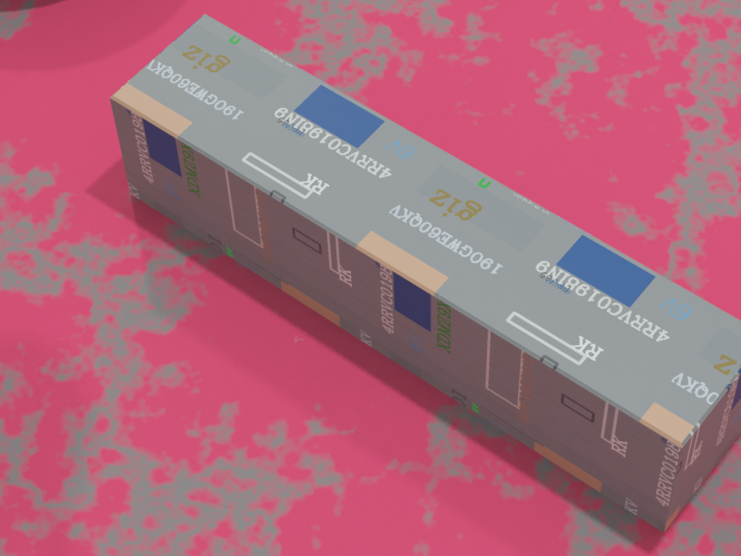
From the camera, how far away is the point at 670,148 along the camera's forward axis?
580 mm

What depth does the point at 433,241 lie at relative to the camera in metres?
0.50

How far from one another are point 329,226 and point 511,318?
59 millimetres

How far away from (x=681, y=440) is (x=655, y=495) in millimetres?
30

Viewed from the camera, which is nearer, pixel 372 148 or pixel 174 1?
pixel 372 148

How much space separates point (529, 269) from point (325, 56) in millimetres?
146

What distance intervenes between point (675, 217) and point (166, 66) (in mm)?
163

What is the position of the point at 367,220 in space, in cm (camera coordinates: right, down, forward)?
(-0.1, -1.6, 50.7)

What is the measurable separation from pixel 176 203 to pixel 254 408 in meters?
0.07

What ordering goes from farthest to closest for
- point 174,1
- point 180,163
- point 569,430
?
point 174,1 → point 180,163 → point 569,430

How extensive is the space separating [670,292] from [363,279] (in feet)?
0.28

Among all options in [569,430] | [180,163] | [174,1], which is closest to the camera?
[569,430]

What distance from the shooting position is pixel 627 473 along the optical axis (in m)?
0.49

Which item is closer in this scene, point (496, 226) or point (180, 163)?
point (496, 226)

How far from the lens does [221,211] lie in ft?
1.77

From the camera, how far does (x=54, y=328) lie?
0.55 meters

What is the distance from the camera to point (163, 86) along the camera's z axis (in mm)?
538

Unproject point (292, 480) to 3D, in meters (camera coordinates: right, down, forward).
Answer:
(-0.022, 0.057, 0.512)

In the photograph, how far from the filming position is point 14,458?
519 mm

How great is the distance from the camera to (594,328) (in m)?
0.48

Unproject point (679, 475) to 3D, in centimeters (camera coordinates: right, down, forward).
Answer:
(8.1, 5.2, 47.6)

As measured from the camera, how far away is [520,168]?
0.58 m
